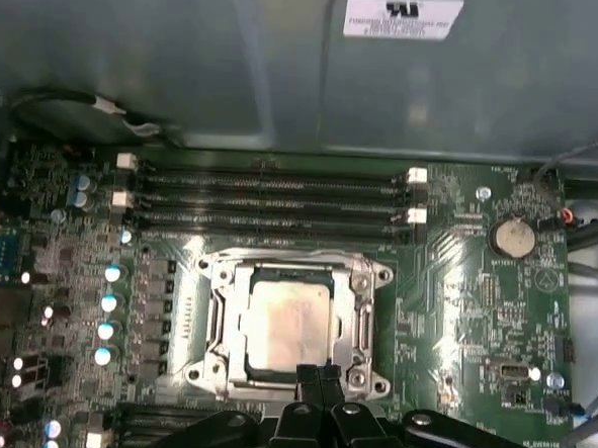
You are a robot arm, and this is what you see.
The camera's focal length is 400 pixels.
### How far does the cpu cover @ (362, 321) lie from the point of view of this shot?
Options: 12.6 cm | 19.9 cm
19.9 cm

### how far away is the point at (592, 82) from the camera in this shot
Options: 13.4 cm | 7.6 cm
13.4 cm

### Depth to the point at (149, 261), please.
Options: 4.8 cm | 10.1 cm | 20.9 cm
20.9 cm

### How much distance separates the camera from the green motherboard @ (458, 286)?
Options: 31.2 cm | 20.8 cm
20.8 cm

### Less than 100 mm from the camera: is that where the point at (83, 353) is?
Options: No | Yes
No

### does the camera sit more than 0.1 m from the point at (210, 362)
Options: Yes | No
Yes

